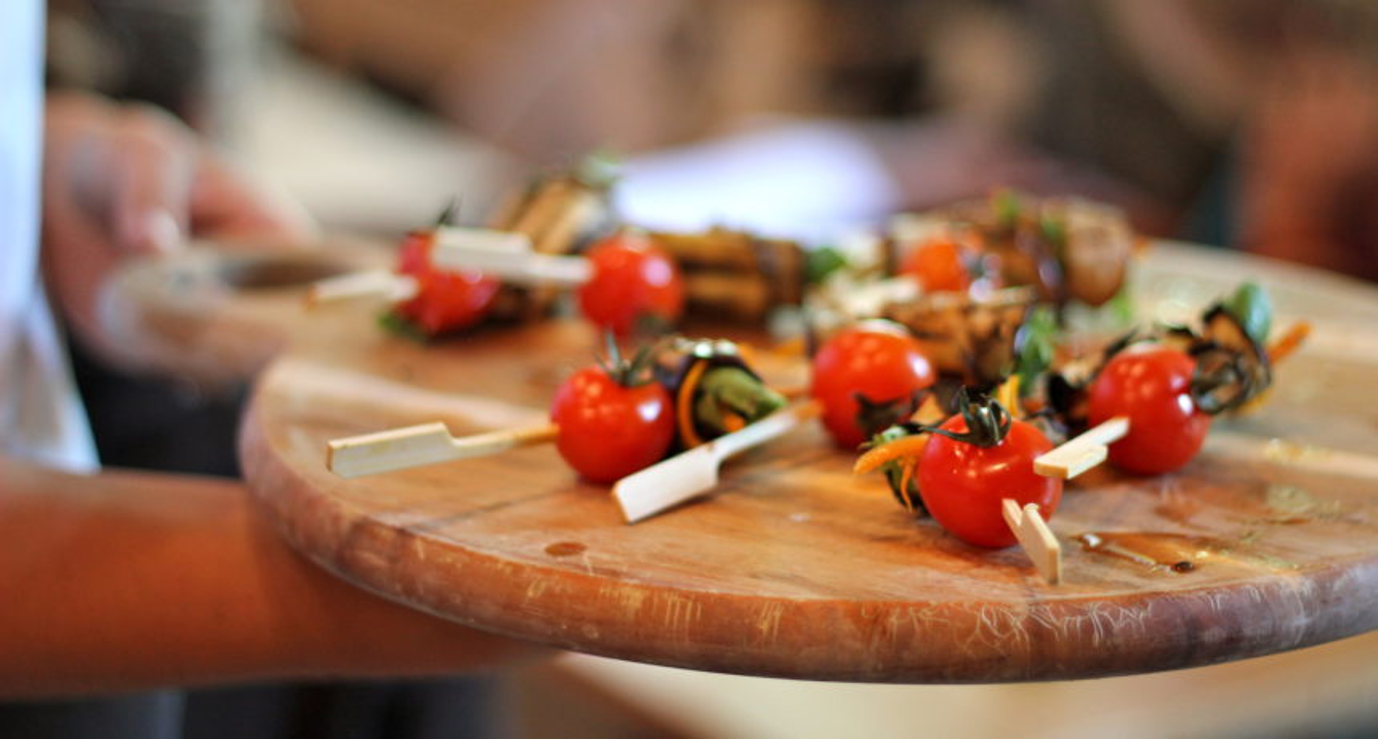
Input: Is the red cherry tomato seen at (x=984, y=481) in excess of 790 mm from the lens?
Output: No.
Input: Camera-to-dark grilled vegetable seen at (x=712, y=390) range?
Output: 413 mm.
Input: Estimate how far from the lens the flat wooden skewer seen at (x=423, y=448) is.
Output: 380 mm.
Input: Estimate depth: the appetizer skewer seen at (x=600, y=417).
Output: 398 mm.
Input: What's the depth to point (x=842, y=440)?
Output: 430 mm.
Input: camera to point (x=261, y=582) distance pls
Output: 445 mm.
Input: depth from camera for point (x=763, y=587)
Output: 356 mm.
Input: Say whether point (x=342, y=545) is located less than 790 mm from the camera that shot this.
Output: Yes.
